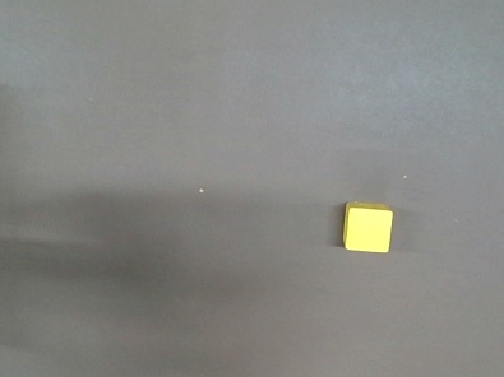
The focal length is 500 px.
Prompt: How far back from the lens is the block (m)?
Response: 0.556 metres

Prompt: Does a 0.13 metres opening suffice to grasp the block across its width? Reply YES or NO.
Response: YES

